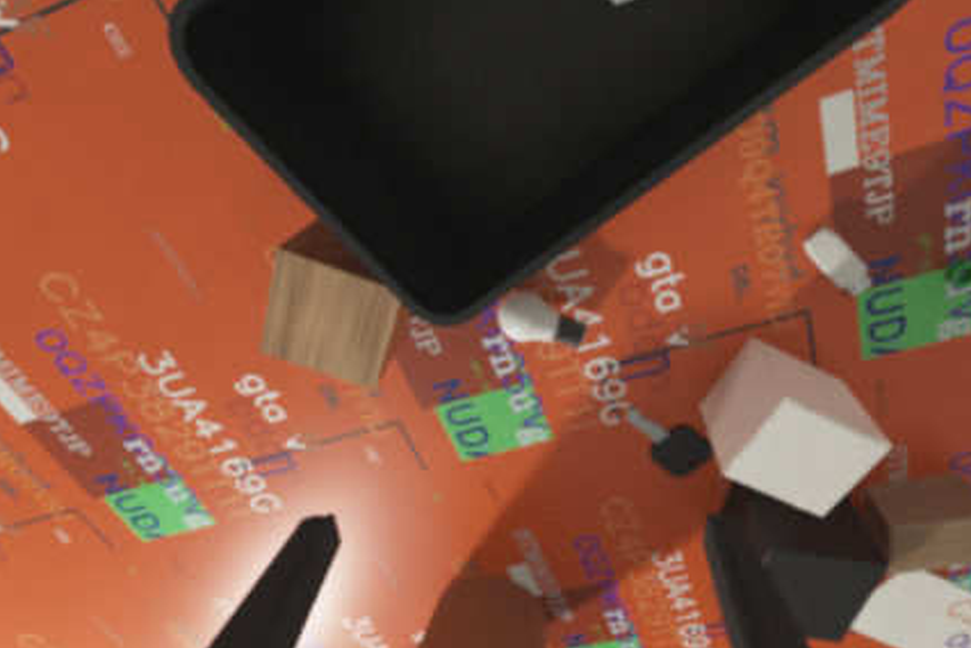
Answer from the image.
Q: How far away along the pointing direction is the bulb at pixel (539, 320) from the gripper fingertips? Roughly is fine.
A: 0.10 m more.
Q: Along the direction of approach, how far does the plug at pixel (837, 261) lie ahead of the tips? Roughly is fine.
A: Estimated 0.10 m.
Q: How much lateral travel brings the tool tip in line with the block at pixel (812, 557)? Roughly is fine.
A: Probably 0.11 m to the right.
